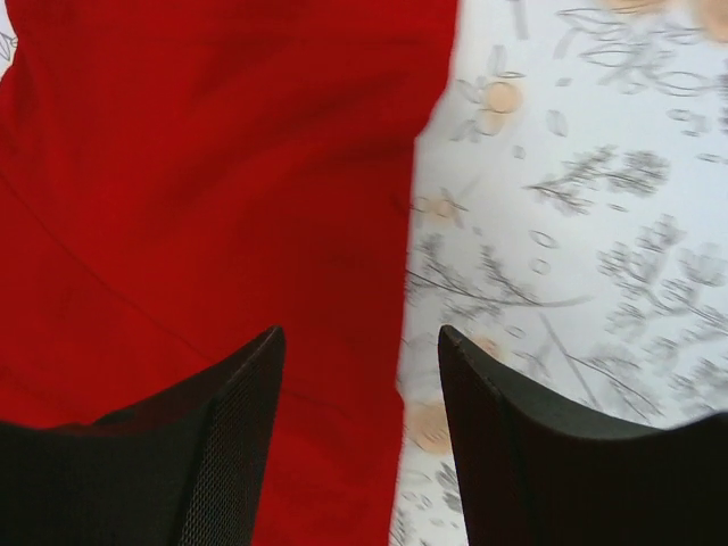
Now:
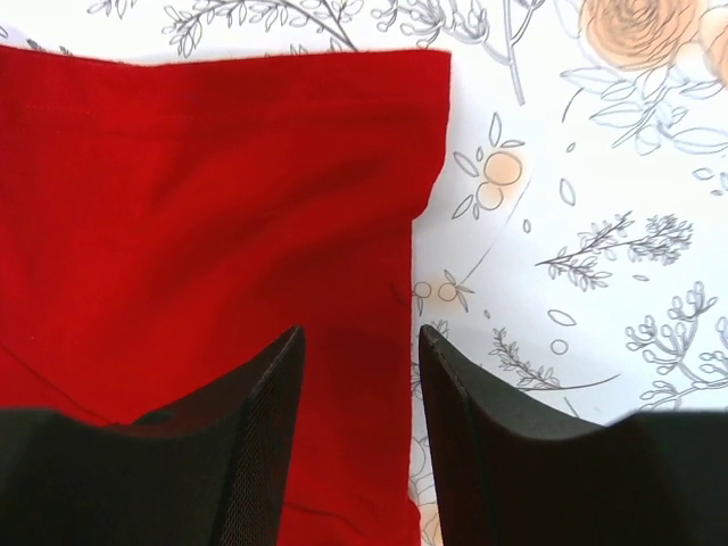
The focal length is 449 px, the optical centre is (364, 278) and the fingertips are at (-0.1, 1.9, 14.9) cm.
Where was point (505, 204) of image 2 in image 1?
[502, 130]
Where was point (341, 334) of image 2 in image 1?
[346, 240]
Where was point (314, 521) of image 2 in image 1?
[310, 409]
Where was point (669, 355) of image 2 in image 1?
[637, 281]
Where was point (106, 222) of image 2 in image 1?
[146, 120]
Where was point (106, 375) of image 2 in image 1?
[134, 263]
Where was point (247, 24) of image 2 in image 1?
out of view
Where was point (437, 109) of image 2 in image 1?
[443, 40]
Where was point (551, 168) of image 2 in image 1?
[546, 101]
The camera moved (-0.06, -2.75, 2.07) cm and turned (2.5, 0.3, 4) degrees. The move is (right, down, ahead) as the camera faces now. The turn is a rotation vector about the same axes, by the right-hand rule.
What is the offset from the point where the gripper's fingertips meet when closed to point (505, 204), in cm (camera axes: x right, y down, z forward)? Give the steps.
Same point in image 1: (502, 130)
Lens distortion: small
With the camera's turn undone = (502, 130) rotated by (-2.5, -0.3, -4) degrees = (488, 143)
Disparity in y = 143 - 204 = -61 px
Pixels from centre = 143 - 278 = -135 px
Depth = (focal length · move down - pixels from centre · move ahead) / disparity = (449 · (-2.75) - (-135) · 2.07) / (-61) = (-1234.75 - (-279.45)) / (-61) = -955.3 / (-61) = 15.7 cm
Right of the camera = (x - centre x) · depth / focal length = (505 - 364) · 15.7 / 449 = 4.9 cm
Down from the camera = (y - centre y) · depth / focal length = (204 - 278) · 15.7 / 449 = -2.6 cm
From the fingertips = (right, down, depth) - fingertips = (4.9, -2.6, 15.7) - (-0.1, 1.9, 14.9) = (5.0, -4.5, 0.8) cm
Would the fingertips close on that exact spot? no
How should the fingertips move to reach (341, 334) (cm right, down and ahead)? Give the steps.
Same point in image 1: (346, 240)
Lens distortion: small
With the camera's turn undone = (346, 240) rotated by (-2.5, -0.3, -4) degrees = (342, 261)
Disparity in y = 261 - 334 = -73 px
Pixels from centre = 261 - 278 = -17 px
Depth = (focal length · move down - pixels from centre · move ahead) / disparity = (449 · (-2.75) - (-17) · 2.07) / (-73) = (-1234.75 - (-35.19)) / (-73) = -1199.56 / (-73) = 16.4 cm
Right of the camera = (x - centre x) · depth / focal length = (341 - 364) · 16.4 / 449 = -0.8 cm
Down from the camera = (y - centre y) · depth / focal length = (334 - 278) · 16.4 / 449 = 2.0 cm
From the fingertips = (right, down, depth) - fingertips = (-0.8, 2.0, 16.4) - (-0.1, 1.9, 14.9) = (-0.7, 0.1, 1.5) cm
Would the fingertips close on that exact spot? maybe
